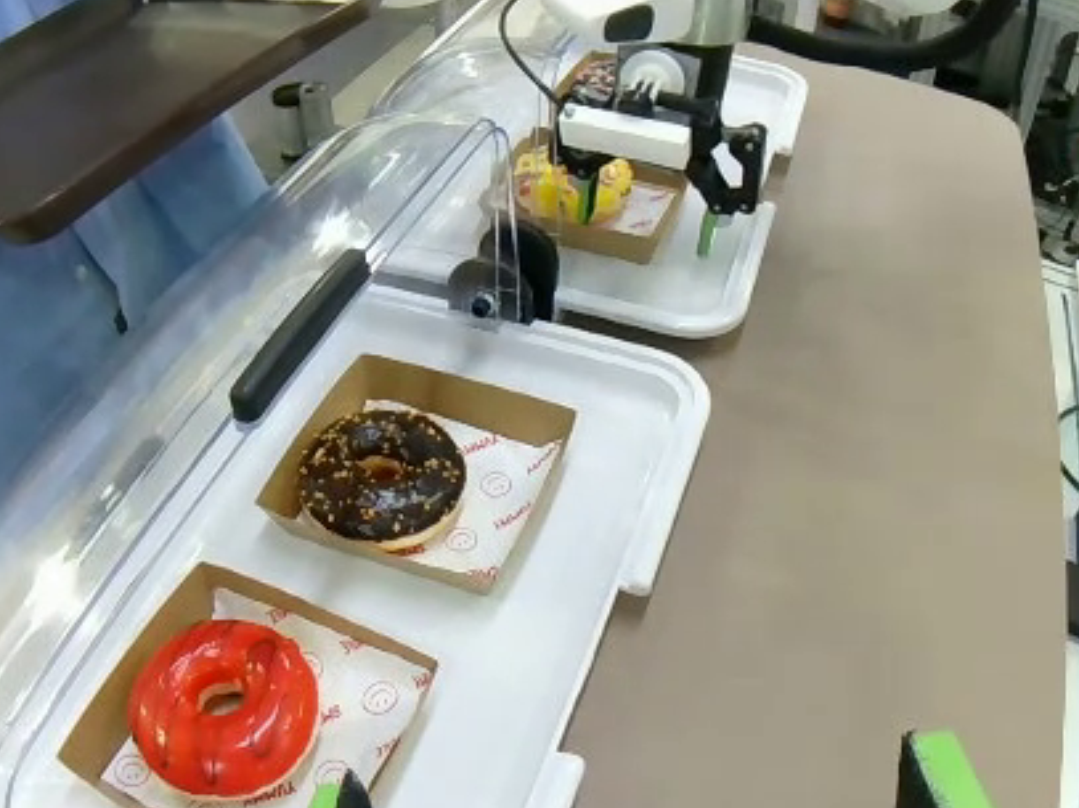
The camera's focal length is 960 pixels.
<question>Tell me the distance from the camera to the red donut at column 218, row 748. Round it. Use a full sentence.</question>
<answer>The range from the camera to the red donut at column 218, row 748 is 40 cm.</answer>
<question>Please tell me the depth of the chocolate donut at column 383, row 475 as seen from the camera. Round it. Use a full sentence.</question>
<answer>The camera depth at the chocolate donut at column 383, row 475 is 52 cm.</answer>
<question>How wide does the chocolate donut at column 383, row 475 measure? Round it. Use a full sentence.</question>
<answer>To fit around the chocolate donut at column 383, row 475, the fingers should spread 9 cm.</answer>
